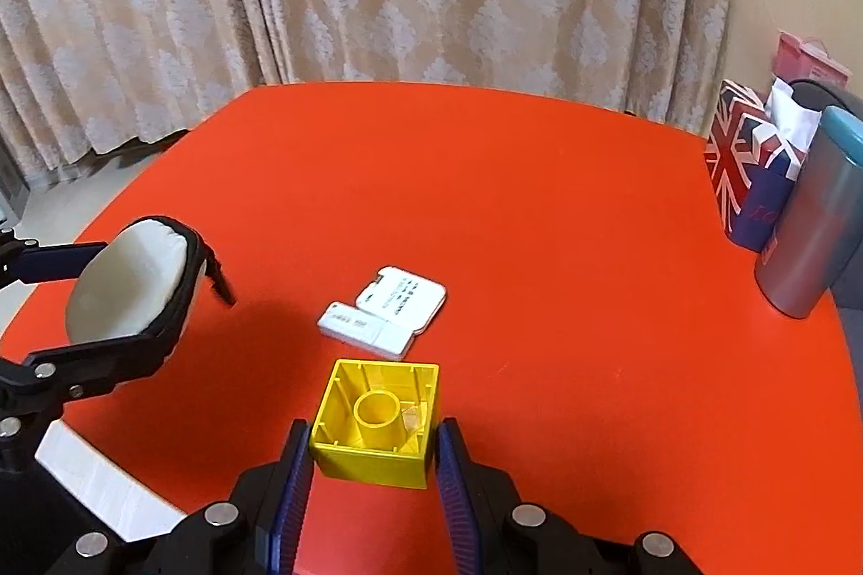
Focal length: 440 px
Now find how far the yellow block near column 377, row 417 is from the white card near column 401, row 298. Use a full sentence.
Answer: As the crow flies, the white card near column 401, row 298 to the yellow block near column 377, row 417 is 15.8 centimeters.
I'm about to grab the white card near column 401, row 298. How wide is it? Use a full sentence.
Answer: The white card near column 401, row 298 is roughly 4.6 centimeters across.
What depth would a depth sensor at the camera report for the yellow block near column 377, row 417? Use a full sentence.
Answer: The camera sees the yellow block near column 377, row 417 at a depth of 12.4 centimeters.
